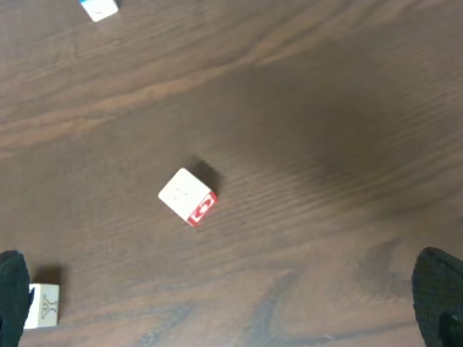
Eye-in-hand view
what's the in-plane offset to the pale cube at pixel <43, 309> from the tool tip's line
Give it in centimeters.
left 13.0 and down 17.1
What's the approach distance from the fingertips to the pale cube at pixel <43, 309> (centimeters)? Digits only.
14.3
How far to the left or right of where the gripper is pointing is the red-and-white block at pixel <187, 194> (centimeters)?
left 2.2
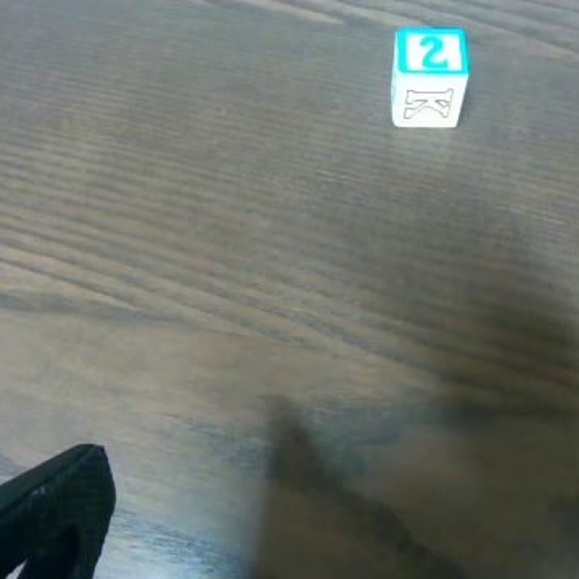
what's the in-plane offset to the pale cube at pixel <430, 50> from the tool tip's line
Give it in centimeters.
right 3.5 and up 6.6
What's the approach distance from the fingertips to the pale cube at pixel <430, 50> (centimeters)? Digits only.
16.9
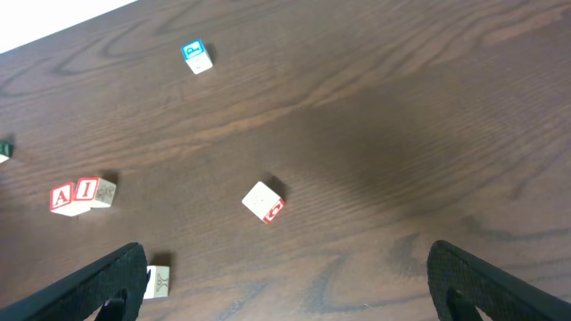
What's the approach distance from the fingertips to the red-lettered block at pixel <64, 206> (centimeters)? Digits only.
21.8
